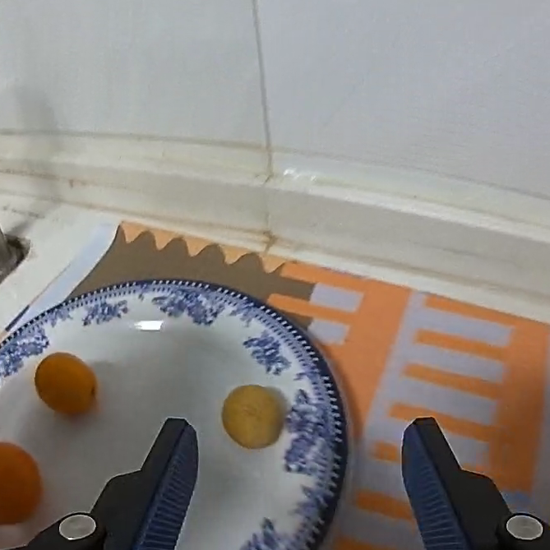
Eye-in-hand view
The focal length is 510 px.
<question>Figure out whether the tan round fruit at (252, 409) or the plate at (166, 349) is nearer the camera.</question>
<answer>tan round fruit</answer>
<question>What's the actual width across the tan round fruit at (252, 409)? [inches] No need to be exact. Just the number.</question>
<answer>1</answer>
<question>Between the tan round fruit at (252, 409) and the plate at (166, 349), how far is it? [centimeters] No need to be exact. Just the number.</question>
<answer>8</answer>
